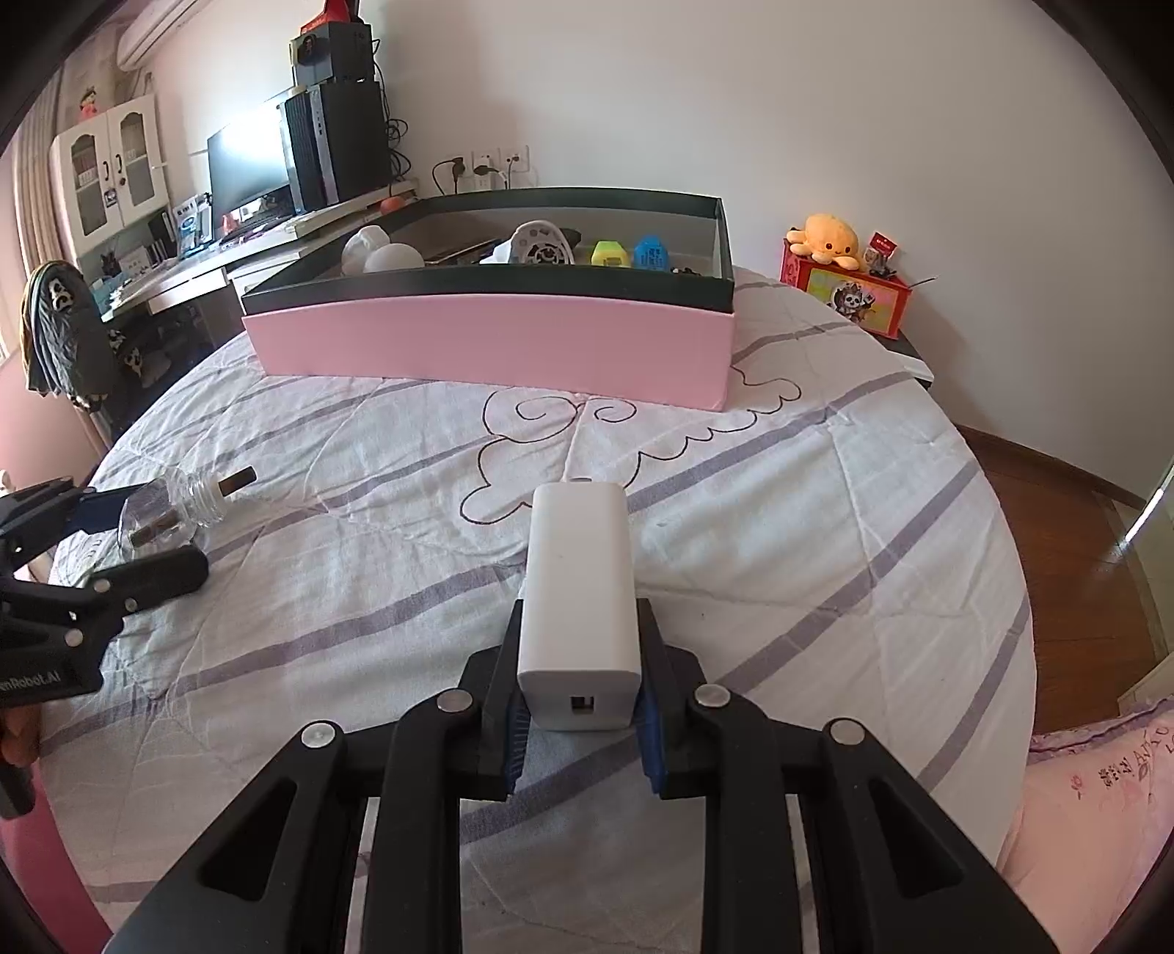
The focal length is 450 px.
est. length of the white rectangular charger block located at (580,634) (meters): 0.059
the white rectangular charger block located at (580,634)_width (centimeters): 2.2
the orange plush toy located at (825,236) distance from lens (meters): 0.828
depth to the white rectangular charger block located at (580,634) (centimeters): 8.3
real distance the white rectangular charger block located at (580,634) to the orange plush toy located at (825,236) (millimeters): 1160
